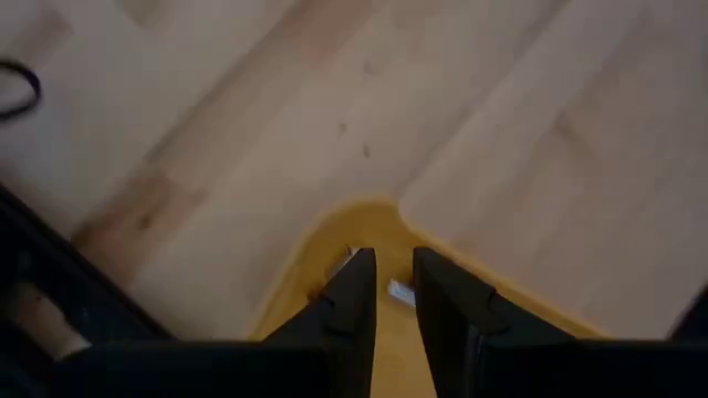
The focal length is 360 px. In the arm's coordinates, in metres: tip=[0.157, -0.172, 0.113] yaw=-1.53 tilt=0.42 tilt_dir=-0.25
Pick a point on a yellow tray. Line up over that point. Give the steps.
Yellow tray: pixel (362, 226)
Spot straight below the gripper: (349, 242)
Offset right in the picture ≈ 0.008 m
Offset up in the picture ≈ 0.011 m
Picture right, in the arm's axes = (cos(yaw), sin(yaw)) = (cos(-1.53), sin(-1.53)) = (0.041, -0.999)
Picture up, in the arm's axes = (-sin(yaw), cos(yaw)) = (0.999, 0.041)
Move = offset right * picture right + offset up * picture up = 0.008 * (0.041, -0.999) + 0.011 * (0.999, 0.041) = (0.011, -0.008) m
New position = tip + move = (0.157, -0.172) + (0.011, -0.008) = (0.168, -0.180) m
Distance to move = sqrt(0.011^2 + (-0.008)^2) = 0.014 m
Lined up to begin with (within 0.02 m)? 0.014 < 0.02, so yes
